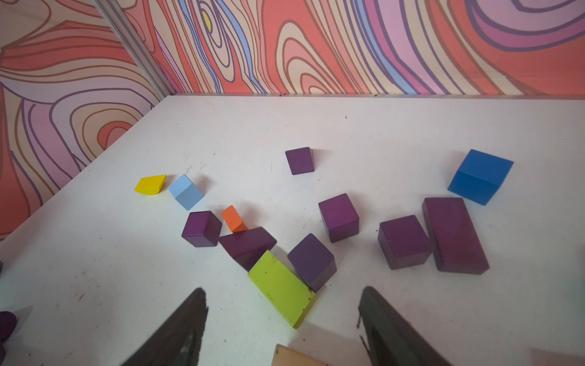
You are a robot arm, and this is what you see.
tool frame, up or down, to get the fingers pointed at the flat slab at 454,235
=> In the tool frame, pointing straight at the flat slab at 454,235 requires the gripper to move down.
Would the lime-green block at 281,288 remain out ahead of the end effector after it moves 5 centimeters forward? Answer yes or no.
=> Yes
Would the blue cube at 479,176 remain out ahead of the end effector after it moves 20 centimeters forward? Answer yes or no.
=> No
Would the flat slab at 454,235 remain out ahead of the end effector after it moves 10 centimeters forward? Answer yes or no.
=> No
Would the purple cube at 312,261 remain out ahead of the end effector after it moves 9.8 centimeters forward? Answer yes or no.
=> No
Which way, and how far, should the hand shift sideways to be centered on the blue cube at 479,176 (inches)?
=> Something like 6.7 inches to the right.
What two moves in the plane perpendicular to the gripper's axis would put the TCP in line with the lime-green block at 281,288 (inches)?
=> The gripper should go 0.1 inches to the left and 2.9 inches down.
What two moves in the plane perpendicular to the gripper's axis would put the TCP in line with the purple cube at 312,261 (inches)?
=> In the gripper frame, pointing the fingers straight at the purple cube at 312,261 calls for a shift of 0.9 inches to the right and 1.8 inches down.
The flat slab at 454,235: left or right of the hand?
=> Right, I think.
